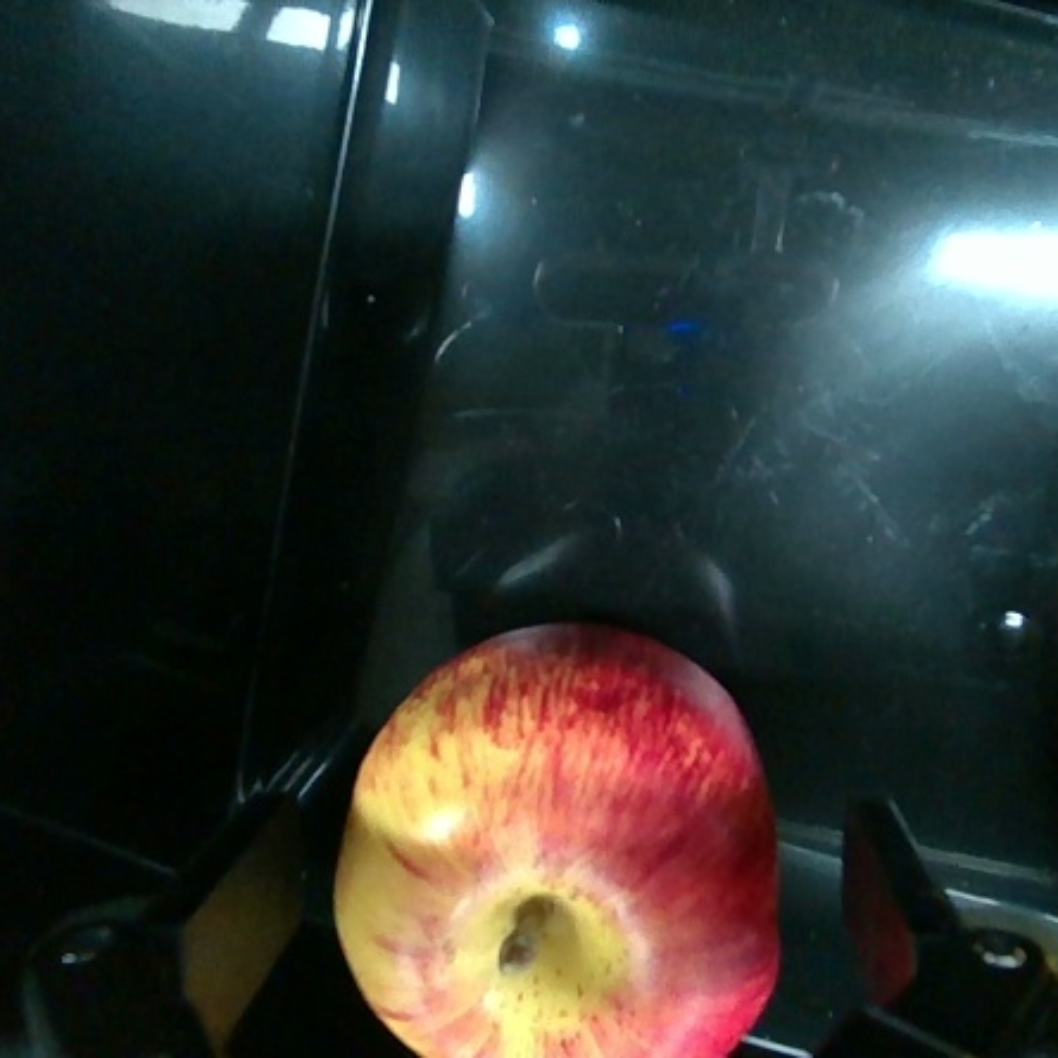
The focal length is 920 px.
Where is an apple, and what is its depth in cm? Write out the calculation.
Position in the image: (562, 842)
Opposite edges: (343, 841), (776, 841)
Apparent span = 776 − 343 = 433 px
Actual span ≈ 6.5 cm
Distance from the camera = focal length × actual span / apparent span = 920 × 6.5 / 433 = 13.8 cm
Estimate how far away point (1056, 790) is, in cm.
18.9
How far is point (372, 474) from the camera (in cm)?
18.7
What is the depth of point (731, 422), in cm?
17.9
